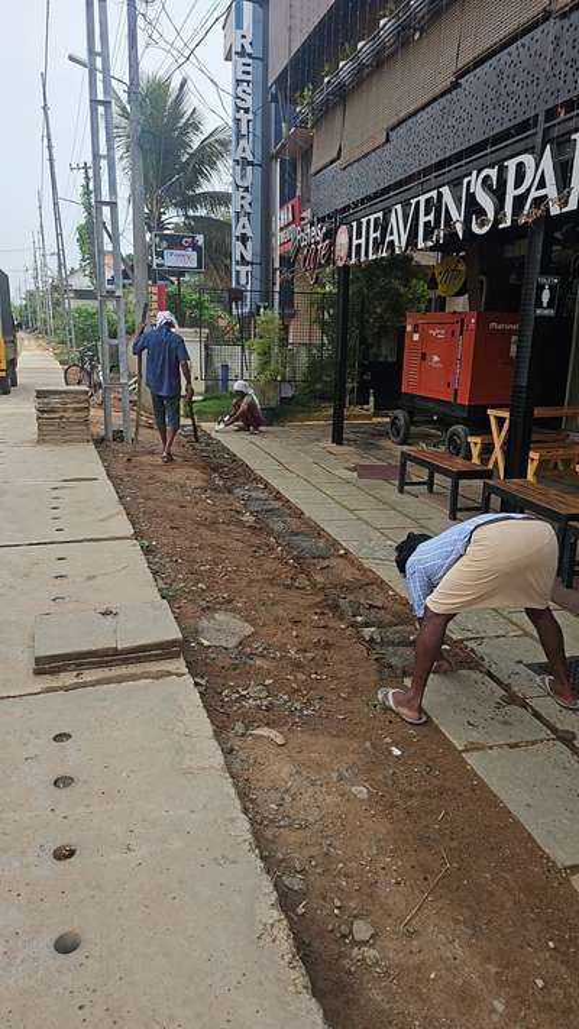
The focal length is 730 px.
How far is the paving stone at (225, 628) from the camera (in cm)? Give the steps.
Endpoints: (198, 629), (253, 629)
Actual size ≈ 29.8 cm
Apparent size = 253 − 198 = 55 px
Distance from the camera = focal length × actual size ÷ apparent size = 730 × 29.8 ÷ 55 = 395.5 cm
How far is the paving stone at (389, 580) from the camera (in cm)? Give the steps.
Endpoints: (370, 561), (407, 596)
Actual size ≈ 35.4 cm
Apparent size = √((407 − 370)² + (596 − 561)²) = 51 px
Distance from the camera = focal length × actual size ÷ apparent size = 730 × 35.4 ÷ 51 = 506.7 cm
